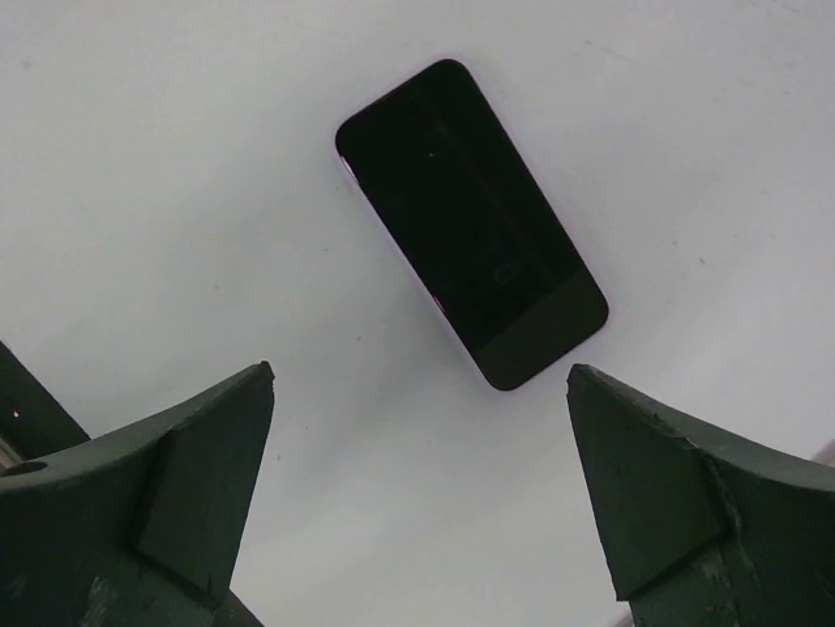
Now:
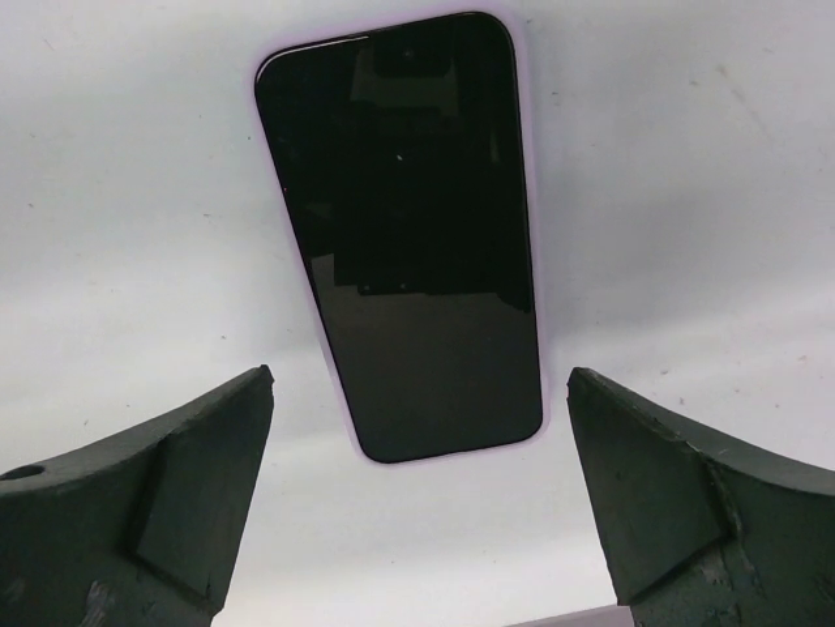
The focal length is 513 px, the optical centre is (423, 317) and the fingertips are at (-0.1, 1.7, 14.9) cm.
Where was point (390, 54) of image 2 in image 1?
[403, 101]
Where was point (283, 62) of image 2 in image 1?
[348, 126]
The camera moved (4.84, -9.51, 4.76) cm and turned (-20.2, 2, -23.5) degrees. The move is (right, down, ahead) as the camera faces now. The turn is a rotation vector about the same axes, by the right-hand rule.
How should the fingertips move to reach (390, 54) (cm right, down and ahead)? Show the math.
Match in image 1: (403, 101)
Lens distortion: small
With the camera's turn undone = (403, 101) rotated by (20.2, -2, 23.5) degrees = (532, -146)
Disparity in y = -146 - 54 = -200 px
Pixels from centre = -146 - 317 = -463 px
Depth = (focal length × move down - pixels from centre × move ahead) / disparity = (513 × (-9.51) - (-463) × 4.76) / (-200) = (-4878.63 - (-2203.88)) / (-200) = -2674.75 / (-200) = 13.4 cm
Right of the camera = (x - centre x) × depth / focal length = (390 - 423) × 13.4 / 513 = -0.9 cm
Down from the camera = (y - centre y) × depth / focal length = (54 - 317) × 13.4 / 513 = -6.9 cm
Offset = (right, down, depth) - fingertips = (-0.9, -6.9, 13.4) - (-0.1, 1.7, 14.9) = (-0.8, -8.6, -1.5) cm
Is that point where the fingertips would close? no
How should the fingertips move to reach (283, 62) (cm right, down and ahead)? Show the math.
Match in image 1: (348, 126)
Lens distortion: small
With the camera's turn undone = (348, 126) rotated by (20.2, -2, 23.5) degrees = (456, -143)
Disparity in y = -143 - 62 = -205 px
Pixels from centre = -143 - 317 = -460 px
Depth = (focal length × move down - pixels from centre × move ahead) / disparity = (513 × (-9.51) - (-460) × 4.76) / (-205) = (-4878.63 - (-2189.6)) / (-205) = -2689.03 / (-205) = 13.1 cm
Right of the camera = (x - centre x) × depth / focal length = (283 - 423) × 13.1 / 513 = -3.6 cm
Down from the camera = (y - centre y) × depth / focal length = (62 - 317) × 13.1 / 513 = -6.5 cm
Offset = (right, down, depth) - fingertips = (-3.6, -6.5, 13.1) - (-0.1, 1.7, 14.9) = (-3.5, -8.2, -1.8) cm
Is that point where the fingertips would close? no
